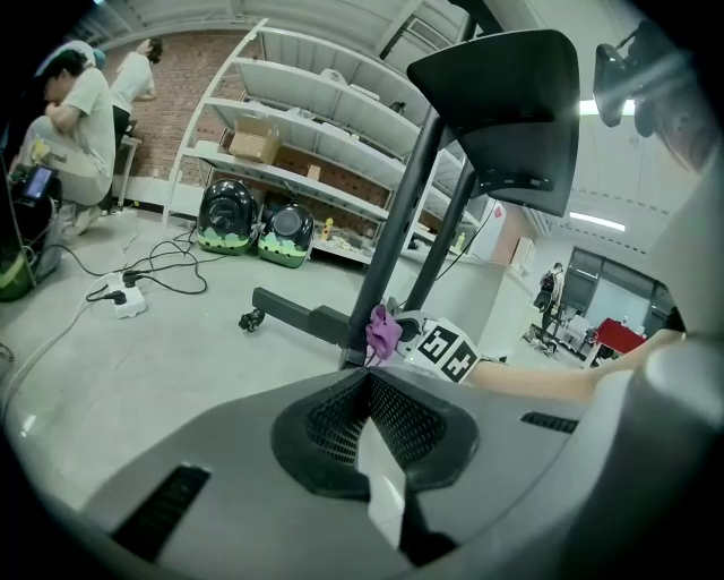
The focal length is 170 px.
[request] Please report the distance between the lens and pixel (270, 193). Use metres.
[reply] About 1.328 metres
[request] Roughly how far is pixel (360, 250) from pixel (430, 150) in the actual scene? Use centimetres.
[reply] About 128.9 centimetres
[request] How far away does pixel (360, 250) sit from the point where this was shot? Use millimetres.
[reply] About 1540 millimetres
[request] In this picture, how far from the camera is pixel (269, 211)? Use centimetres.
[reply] About 130.9 centimetres
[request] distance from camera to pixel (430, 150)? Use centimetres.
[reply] About 26.2 centimetres
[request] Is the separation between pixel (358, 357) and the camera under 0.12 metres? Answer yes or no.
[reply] No
